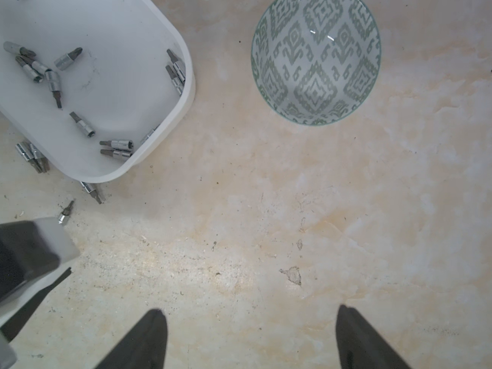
Question: what's the in-plane offset to the grey-green patterned bowl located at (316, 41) from the tool tip's line
I need it in millimeters. No need to be exact. Positive means right and up.
Answer: 66, 78

Question: What's the camera depth reading for the grey-green patterned bowl? I need it in millimeters. No need to be exact.
Answer: 273

